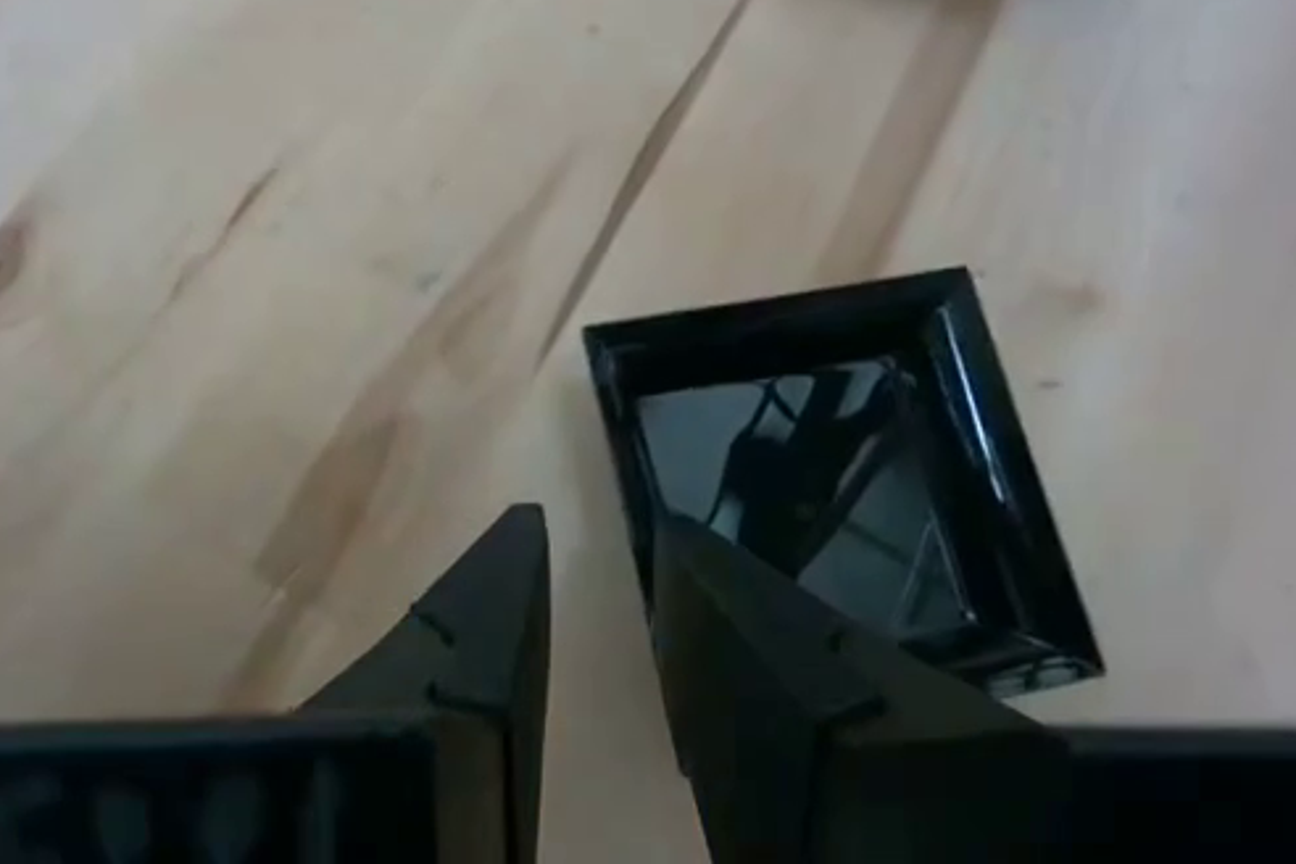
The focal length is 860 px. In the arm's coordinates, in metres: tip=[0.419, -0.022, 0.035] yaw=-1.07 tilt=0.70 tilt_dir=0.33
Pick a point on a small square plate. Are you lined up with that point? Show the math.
Small square plate: at (841, 472)
Going straight down, the gripper lands at: (579, 570)
Offset right in the image ≈ 0.041 m
Offset up in the image ≈ 0.015 m
Image right, in the arm's axes = (cos(yaw), sin(yaw)) = (cos(-1.07), sin(-1.07)) = (0.480, -0.877)
Image up, in the arm's axes = (-sin(yaw), cos(yaw)) = (0.877, 0.480)
Move = offset right × image right + offset up × image up = 0.041 × (0.480, -0.877) + 0.015 × (0.877, 0.480) = (0.033, -0.029) m
New position = tip + move = (0.419, -0.022) + (0.033, -0.029) = (0.452, -0.051) m
Length of the move = √(0.033² + (-0.029)²) = 0.044 m
Lined up (within 0.02 m)? 0.044 ≥ 0.02, so no
